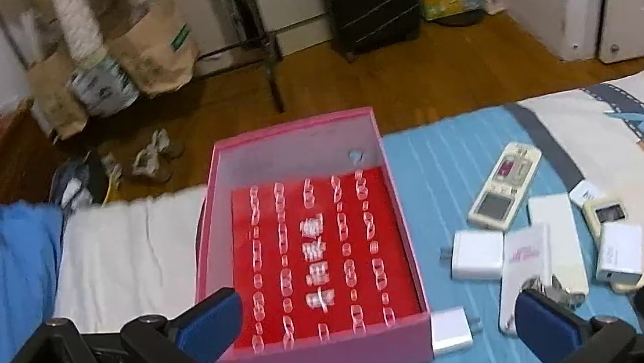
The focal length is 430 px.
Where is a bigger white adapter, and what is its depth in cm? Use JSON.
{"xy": [478, 255], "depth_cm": 46.2}
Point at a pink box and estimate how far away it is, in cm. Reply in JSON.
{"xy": [311, 344], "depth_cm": 33.7}
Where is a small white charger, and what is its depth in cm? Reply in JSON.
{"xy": [451, 330], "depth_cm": 41.5}
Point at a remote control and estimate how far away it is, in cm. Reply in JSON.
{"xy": [506, 185], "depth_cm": 53.6}
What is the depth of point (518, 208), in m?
0.518
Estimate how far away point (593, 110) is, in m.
0.622
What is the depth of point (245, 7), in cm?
179.7
